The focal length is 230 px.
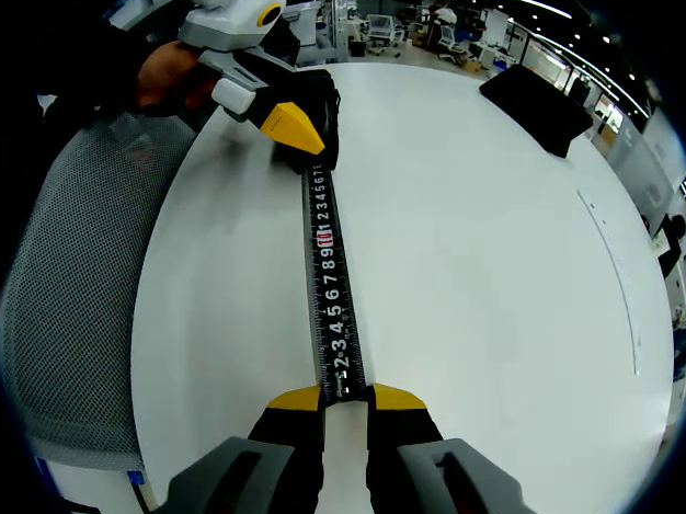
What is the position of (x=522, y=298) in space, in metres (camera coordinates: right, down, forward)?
(0.139, 0.030, 0.139)

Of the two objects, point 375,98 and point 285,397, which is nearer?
point 285,397

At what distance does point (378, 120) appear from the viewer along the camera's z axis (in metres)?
0.254

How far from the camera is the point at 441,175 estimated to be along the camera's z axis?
7.88 inches

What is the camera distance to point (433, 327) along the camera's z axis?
0.449ft

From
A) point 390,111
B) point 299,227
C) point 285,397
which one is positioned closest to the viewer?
point 285,397

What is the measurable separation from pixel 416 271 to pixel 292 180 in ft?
0.447

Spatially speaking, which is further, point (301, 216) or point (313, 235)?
point (301, 216)

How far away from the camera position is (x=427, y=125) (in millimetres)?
248

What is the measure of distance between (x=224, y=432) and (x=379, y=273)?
0.155 metres

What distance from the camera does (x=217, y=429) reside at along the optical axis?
0.349 ft

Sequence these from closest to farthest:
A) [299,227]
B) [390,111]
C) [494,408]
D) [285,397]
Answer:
[285,397]
[494,408]
[299,227]
[390,111]

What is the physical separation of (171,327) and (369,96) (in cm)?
38.2

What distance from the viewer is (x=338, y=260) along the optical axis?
0.132 metres

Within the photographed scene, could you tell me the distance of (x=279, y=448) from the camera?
0.050 metres

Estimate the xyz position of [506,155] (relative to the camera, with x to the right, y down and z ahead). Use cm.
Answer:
(20.8, -13.4, 22.2)

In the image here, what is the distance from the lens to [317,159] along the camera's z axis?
0.628 ft

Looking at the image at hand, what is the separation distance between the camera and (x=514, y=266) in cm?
15.2

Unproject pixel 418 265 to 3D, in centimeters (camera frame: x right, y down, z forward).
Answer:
(5.3, 0.6, 15.8)

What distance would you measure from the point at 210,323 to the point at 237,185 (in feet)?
0.444

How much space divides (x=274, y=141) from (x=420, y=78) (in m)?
0.354

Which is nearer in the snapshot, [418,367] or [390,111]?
[418,367]

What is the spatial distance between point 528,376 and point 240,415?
20.3 cm
